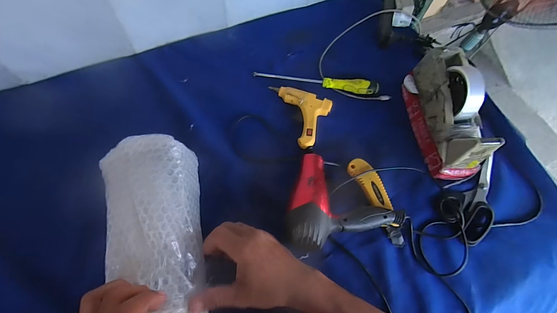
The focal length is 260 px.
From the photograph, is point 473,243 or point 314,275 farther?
point 473,243

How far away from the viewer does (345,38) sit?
572 millimetres

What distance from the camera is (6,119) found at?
0.490m

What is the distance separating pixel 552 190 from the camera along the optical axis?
450mm

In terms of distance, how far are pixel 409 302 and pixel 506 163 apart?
317 mm

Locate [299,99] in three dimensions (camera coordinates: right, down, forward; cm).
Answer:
(3.9, -10.7, 49.3)

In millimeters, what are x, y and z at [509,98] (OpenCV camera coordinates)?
(1186, -299, 1350)

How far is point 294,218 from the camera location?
371 millimetres

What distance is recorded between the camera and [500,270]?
0.397m

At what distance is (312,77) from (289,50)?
81mm

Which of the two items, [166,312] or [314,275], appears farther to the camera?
[314,275]

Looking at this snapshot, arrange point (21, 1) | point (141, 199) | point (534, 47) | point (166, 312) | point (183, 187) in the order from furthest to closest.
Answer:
point (534, 47), point (21, 1), point (183, 187), point (141, 199), point (166, 312)

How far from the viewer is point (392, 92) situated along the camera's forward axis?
525 mm

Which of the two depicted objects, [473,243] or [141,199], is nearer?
[141,199]

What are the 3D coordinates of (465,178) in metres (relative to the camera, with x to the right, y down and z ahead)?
(0.323, 0.038, 0.453)

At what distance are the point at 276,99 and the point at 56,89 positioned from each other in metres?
0.428

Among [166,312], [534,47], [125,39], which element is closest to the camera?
[166,312]

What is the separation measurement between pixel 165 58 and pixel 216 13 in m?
0.143

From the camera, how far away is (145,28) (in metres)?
0.519

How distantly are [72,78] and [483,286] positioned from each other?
0.803 meters

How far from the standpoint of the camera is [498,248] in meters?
0.410

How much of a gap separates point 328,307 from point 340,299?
2.4cm

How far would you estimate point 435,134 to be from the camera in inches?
17.80
